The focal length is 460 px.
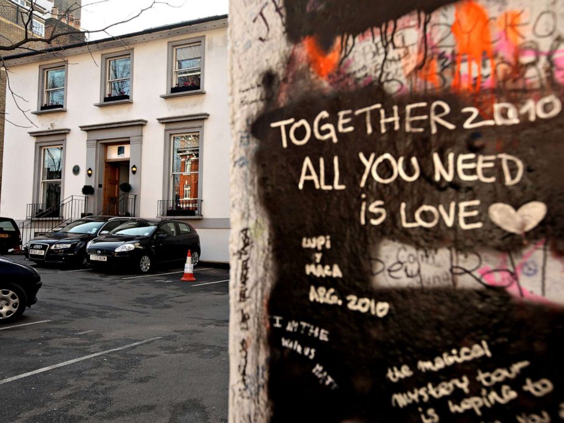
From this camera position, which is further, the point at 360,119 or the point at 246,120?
the point at 246,120

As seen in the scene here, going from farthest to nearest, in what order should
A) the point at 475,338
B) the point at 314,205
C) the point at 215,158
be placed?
the point at 215,158, the point at 314,205, the point at 475,338

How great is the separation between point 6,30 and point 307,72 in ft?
97.8

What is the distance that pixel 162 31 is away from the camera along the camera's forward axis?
55.9ft

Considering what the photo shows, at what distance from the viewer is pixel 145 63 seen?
17792 mm

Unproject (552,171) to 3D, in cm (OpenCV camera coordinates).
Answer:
(61, -9, 105)

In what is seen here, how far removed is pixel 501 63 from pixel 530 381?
75 centimetres

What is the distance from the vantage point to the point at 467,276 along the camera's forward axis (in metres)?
1.14

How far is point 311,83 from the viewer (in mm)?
1420

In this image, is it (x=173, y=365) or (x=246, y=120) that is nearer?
(x=246, y=120)

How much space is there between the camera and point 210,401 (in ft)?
13.3

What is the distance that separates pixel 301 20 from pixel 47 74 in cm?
2167

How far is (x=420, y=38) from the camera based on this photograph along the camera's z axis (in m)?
1.24

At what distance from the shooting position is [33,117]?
19741 mm

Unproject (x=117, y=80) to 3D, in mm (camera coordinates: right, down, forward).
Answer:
(-6481, -5147, 18256)

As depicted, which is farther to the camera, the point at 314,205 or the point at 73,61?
the point at 73,61

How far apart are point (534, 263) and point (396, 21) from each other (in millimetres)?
724

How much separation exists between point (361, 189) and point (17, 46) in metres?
7.90

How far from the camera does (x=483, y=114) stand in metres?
1.14

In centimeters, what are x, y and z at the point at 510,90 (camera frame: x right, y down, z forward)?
(55, -29, 112)

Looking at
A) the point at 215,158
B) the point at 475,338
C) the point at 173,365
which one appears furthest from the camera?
the point at 215,158

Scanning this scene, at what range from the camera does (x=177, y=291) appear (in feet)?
33.5

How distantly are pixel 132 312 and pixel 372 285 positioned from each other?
735 cm
